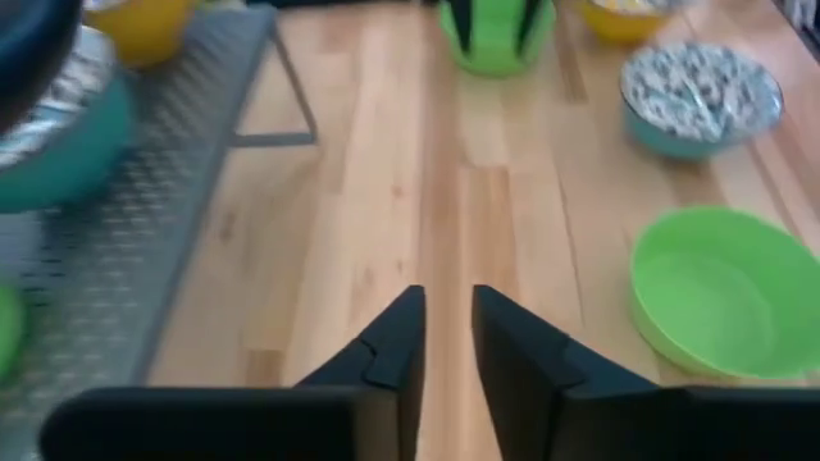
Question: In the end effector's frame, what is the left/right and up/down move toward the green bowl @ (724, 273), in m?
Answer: To line the gripper up with the green bowl @ (724, 273) in its own frame, it should move 0.222 m to the right and 0.077 m down.

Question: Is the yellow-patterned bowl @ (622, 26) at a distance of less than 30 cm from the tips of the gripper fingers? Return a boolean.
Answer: false

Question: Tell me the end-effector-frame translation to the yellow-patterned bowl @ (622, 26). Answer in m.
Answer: It's 0.204 m to the right, 0.113 m up and 0.375 m forward in the gripper's frame.

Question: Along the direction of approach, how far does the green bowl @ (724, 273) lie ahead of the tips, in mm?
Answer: Close to 183 mm.

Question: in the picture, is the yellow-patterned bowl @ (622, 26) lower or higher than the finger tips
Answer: The yellow-patterned bowl @ (622, 26) is higher in the picture.

